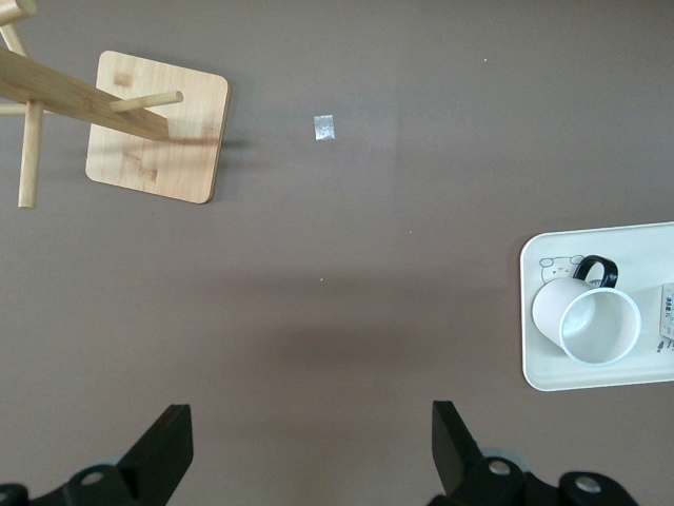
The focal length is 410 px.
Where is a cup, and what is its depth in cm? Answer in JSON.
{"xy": [593, 322], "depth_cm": 54.5}
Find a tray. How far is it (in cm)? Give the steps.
Pixel: (639, 248)
Opposite edges: (596, 229), (600, 386)
Span in pixels = √((600 - 596)² + (386 - 229)²) = 157 px
Real span ≈ 21.9 cm
Depth = focal length · real span / span in pixels = 410 · 21.9 / 157 = 57.2 cm
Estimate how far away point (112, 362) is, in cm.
55.6
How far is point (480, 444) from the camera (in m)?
0.574
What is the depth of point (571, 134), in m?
0.515
